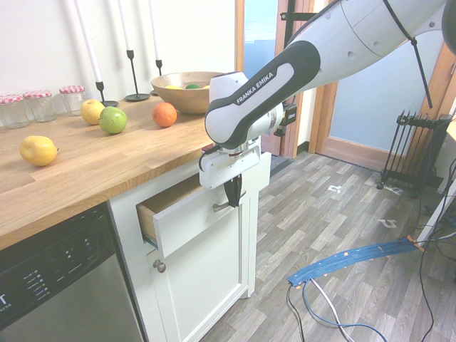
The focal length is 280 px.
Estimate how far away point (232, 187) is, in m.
0.730
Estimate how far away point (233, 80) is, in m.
0.589
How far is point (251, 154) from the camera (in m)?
0.736
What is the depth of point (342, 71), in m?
0.412
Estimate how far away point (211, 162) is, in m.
0.639
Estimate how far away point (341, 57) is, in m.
0.392
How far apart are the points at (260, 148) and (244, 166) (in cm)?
6.9
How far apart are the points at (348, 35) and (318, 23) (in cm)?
4.8
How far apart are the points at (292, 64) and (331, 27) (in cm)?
6.9
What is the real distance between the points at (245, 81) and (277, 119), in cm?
10.6
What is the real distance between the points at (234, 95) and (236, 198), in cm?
34.4
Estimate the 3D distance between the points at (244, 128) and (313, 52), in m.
0.165
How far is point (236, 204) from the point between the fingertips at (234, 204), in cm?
1.4
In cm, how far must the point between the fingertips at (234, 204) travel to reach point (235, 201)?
2.2
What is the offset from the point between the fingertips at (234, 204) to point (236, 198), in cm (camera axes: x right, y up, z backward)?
0.7, 1.9, 1.6
